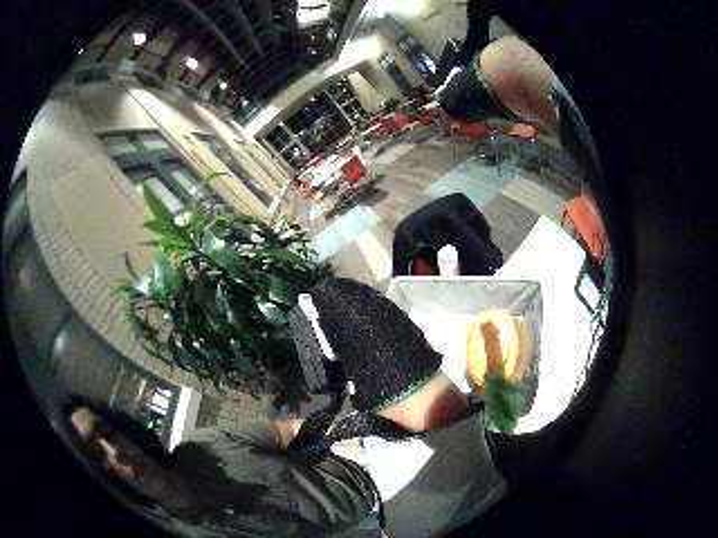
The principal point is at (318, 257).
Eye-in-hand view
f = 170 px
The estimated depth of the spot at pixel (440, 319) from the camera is 37.3 cm.
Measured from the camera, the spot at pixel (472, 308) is 30.4 cm away.
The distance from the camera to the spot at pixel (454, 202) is 53.8 cm.
